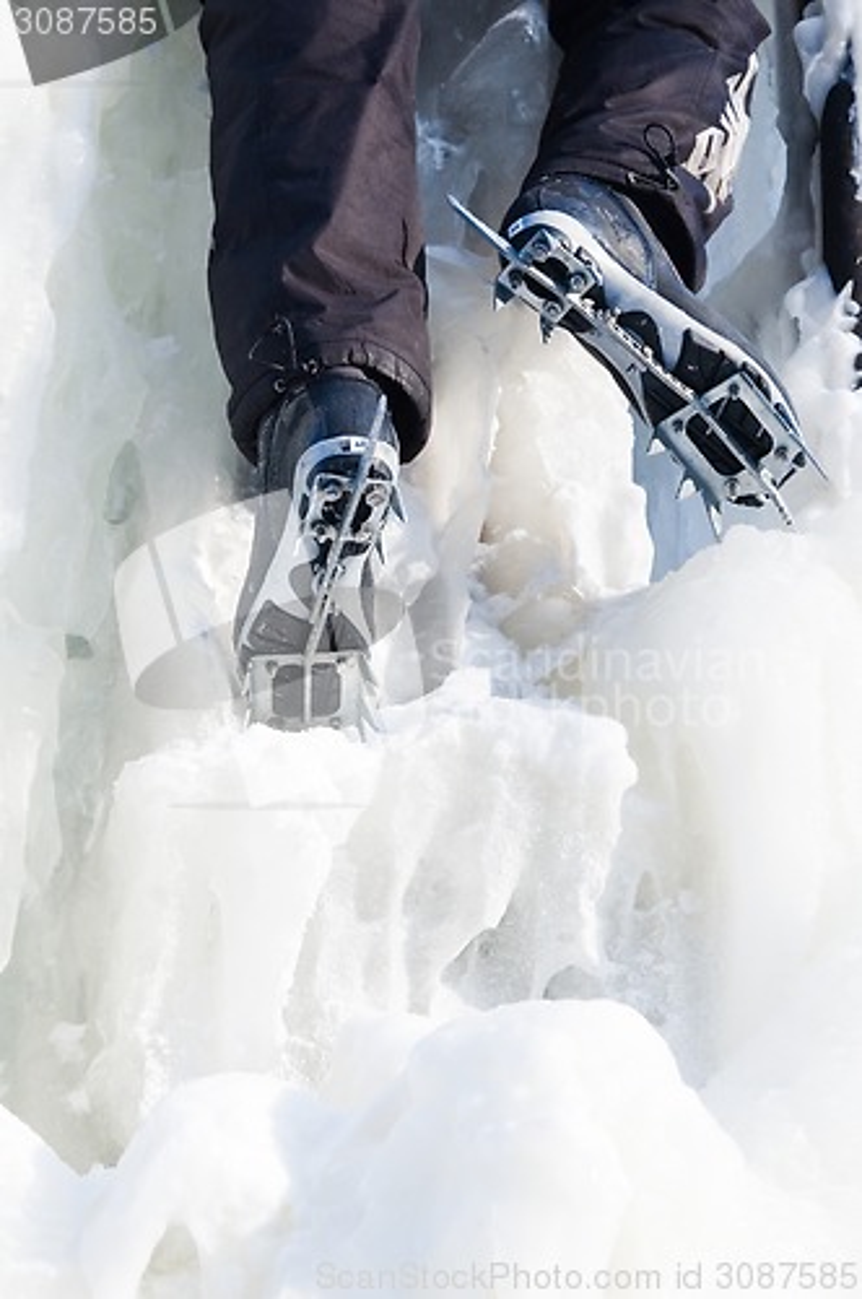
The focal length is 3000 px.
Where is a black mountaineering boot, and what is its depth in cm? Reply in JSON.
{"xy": [650, 336], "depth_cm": 192.6}
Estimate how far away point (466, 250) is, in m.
2.243
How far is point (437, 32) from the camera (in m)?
2.381
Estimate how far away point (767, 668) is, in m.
1.863
